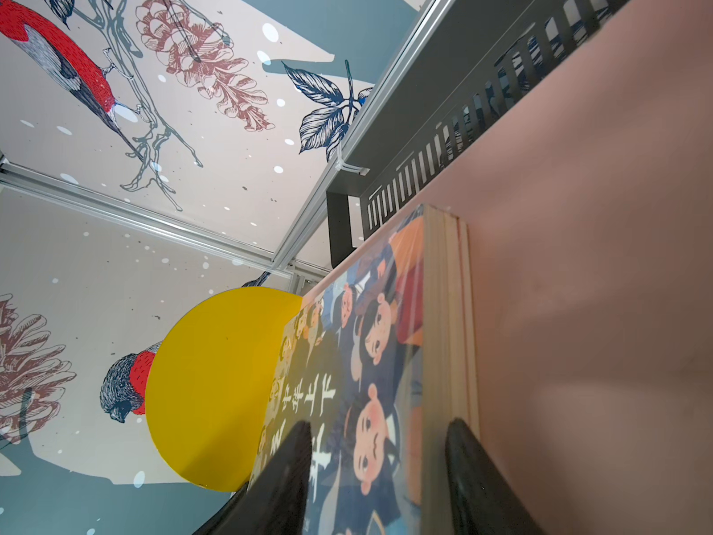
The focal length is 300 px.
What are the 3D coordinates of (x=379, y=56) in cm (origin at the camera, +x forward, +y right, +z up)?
(32.7, 2.7, 21.8)

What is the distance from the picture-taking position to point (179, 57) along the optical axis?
37.9cm

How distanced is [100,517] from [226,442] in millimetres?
484

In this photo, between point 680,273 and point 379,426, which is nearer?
point 680,273

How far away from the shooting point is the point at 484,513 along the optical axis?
63mm

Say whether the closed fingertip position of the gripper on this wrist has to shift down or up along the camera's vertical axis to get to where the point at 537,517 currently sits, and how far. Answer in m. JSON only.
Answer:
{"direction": "down", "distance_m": 0.019}

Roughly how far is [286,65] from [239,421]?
1.242 feet

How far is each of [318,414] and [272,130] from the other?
401 mm

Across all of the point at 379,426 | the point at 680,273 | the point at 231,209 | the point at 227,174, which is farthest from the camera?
the point at 231,209

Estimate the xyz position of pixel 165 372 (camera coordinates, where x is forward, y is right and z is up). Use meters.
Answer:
(0.315, -0.188, -0.098)

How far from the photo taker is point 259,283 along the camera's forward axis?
2.608ft

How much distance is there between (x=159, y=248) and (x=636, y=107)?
83.0 centimetres

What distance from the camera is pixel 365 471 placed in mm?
113

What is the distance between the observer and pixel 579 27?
0.187 m

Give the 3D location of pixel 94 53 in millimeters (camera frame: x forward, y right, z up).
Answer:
(398, -324, 250)

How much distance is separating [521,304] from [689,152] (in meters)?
0.060

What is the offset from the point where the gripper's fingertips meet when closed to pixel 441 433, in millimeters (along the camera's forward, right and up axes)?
(3, 22, -2)

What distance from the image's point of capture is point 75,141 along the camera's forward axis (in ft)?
1.797

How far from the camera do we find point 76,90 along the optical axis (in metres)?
0.454

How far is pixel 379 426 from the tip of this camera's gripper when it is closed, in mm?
19

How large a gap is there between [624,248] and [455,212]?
8.1 centimetres

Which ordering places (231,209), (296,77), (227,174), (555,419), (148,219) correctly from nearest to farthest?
(555,419) → (296,77) → (227,174) → (231,209) → (148,219)

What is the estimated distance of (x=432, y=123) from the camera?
1.035 feet

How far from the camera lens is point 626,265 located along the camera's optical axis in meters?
0.078

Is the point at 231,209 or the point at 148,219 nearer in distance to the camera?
the point at 231,209

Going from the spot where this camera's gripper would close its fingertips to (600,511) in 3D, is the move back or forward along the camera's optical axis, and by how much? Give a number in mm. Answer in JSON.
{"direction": "back", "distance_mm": 24}
